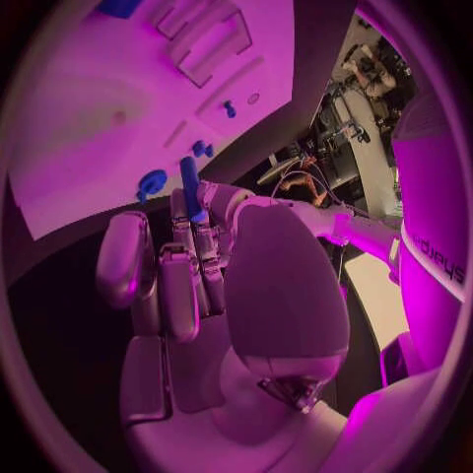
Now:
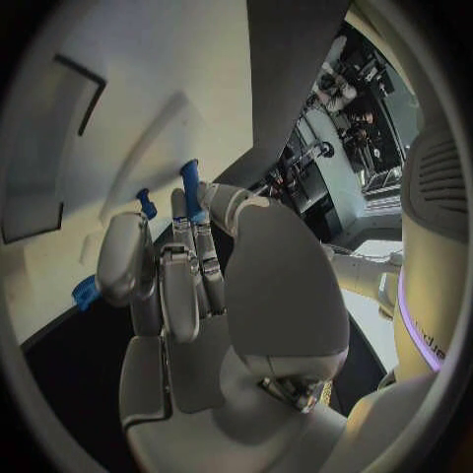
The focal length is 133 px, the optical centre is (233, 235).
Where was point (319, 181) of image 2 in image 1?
[351, 163]
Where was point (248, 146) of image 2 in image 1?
[287, 98]
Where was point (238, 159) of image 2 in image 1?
[279, 108]
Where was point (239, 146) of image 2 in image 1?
[281, 97]
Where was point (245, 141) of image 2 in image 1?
[285, 94]
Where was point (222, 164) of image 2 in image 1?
[268, 107]
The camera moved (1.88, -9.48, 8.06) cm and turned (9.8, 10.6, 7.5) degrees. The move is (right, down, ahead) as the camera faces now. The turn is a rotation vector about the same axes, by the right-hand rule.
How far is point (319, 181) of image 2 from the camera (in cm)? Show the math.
Same point in image 1: (351, 163)
Lens distortion: too large to triangulate
Depth ≈ 128.4 cm
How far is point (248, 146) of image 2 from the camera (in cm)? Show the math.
Same point in image 1: (287, 98)
Lens distortion: too large to triangulate
Depth ≈ 20.2 cm
